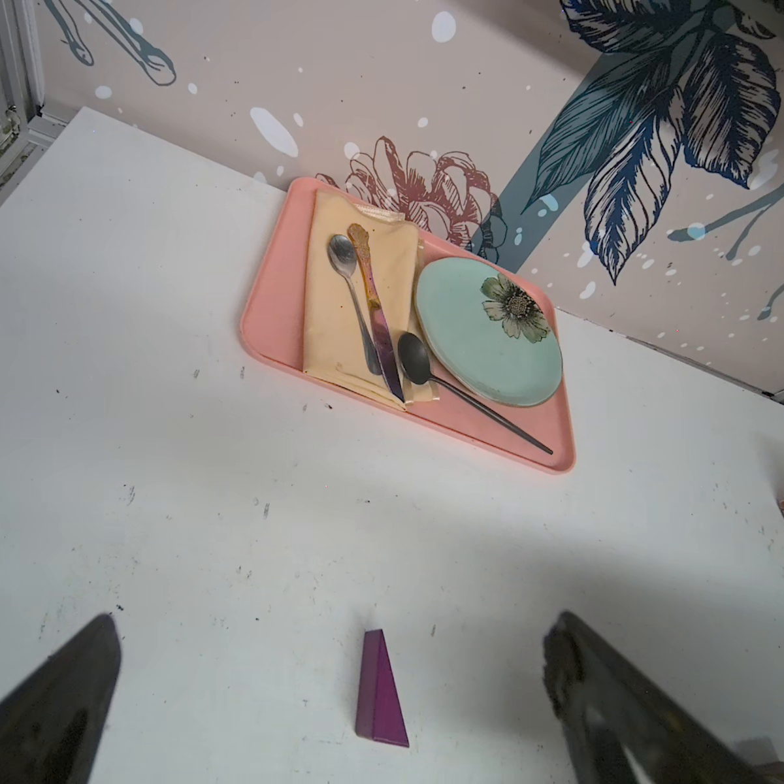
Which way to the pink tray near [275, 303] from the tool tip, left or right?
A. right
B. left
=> B
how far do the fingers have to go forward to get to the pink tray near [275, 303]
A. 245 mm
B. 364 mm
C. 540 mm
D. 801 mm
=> B
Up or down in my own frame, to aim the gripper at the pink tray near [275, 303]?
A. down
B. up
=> A
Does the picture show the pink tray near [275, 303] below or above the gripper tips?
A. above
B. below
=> A
